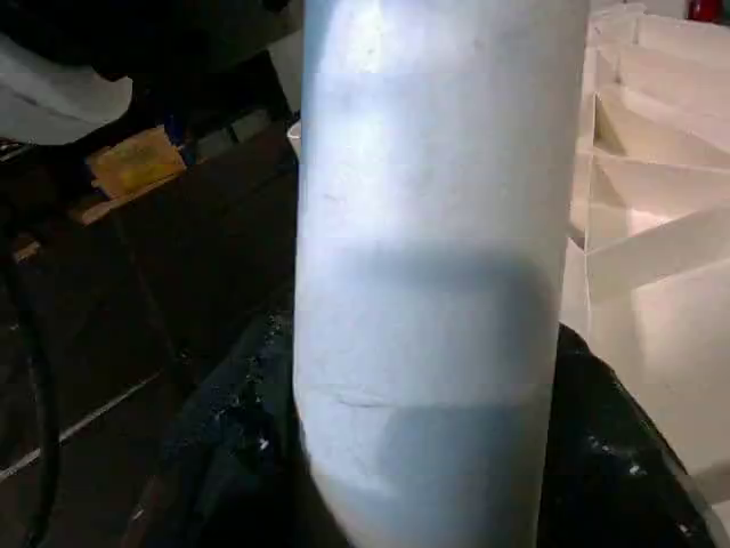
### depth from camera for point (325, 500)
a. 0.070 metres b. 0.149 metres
a

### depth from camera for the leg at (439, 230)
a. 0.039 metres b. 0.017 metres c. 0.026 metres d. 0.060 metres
d

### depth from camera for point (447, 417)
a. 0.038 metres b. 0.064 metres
b

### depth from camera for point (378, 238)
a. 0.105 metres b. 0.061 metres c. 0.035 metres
b

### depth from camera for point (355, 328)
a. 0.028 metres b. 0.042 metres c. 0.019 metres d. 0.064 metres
d

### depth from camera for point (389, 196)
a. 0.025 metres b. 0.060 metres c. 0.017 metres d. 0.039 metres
b

